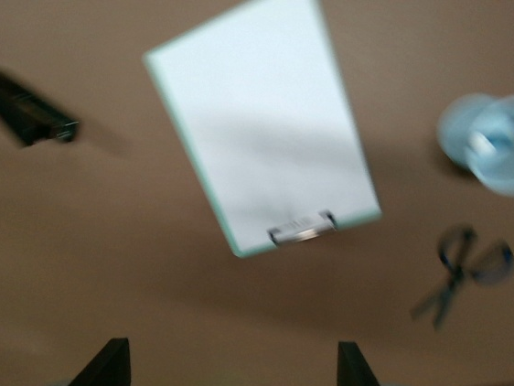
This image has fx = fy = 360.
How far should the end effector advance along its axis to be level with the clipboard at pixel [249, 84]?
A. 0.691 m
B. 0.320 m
B. 0.320 m
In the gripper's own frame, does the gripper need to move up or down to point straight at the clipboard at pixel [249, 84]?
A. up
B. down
A. up
